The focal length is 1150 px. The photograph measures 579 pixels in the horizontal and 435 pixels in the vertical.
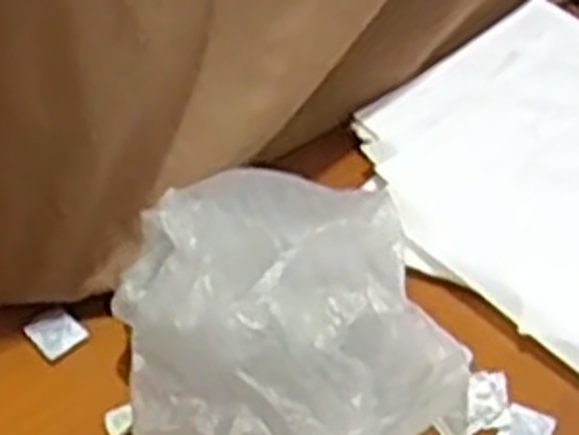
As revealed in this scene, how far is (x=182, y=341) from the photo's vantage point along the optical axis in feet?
2.048

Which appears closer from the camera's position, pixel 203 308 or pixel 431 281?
pixel 203 308

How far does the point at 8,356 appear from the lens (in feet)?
2.424

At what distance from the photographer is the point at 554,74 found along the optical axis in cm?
87.1

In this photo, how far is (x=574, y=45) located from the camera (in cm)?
88.3

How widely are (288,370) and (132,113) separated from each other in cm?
18.5

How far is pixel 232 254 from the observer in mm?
648

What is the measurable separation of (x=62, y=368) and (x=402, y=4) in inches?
13.37

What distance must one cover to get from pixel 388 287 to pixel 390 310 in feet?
0.056

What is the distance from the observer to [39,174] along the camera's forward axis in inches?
26.51

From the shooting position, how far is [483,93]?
0.890 metres

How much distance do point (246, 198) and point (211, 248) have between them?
0.156ft

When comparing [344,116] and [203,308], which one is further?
[344,116]

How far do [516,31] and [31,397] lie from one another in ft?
1.490

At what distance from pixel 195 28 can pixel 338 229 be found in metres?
0.161

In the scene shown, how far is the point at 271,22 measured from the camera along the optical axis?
73.5cm

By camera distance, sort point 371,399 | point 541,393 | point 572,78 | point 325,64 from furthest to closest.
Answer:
point 572,78, point 325,64, point 541,393, point 371,399

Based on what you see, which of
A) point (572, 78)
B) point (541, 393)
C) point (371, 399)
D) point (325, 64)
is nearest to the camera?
point (371, 399)

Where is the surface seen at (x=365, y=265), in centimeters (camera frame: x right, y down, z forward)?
(4.2, 2.6, 62.8)

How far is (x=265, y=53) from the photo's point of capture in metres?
0.740

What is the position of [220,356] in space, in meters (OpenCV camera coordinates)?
(-0.036, 0.073, 0.610)

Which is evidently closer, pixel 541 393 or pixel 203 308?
pixel 203 308

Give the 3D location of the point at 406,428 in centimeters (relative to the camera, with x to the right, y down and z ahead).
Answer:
(6.3, 11.3, 61.7)
